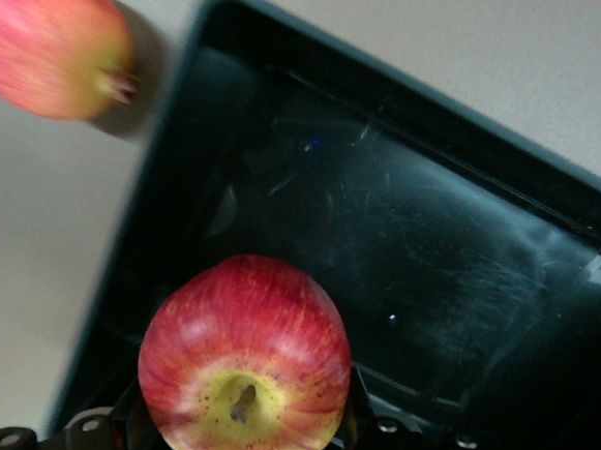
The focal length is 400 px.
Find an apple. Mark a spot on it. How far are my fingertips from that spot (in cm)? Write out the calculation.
Where the fingertips would meet: at (251, 404), depth ≈ 16.4 cm
Apple: at (244, 364), depth ≈ 11.9 cm
Forward = object depth - fingertip depth = 11.9 - 16.4 = -4.5 cm
Right of the fingertips ≈ 0.1 cm
Down from the fingertips ≈ -2.9 cm
Total distance = √(forward² + right² + down²) = √((-4.5)² + 0.1² + (-2.9)²) = 5.4 cm
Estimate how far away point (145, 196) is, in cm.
17.2
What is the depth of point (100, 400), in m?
0.249
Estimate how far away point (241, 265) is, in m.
0.141
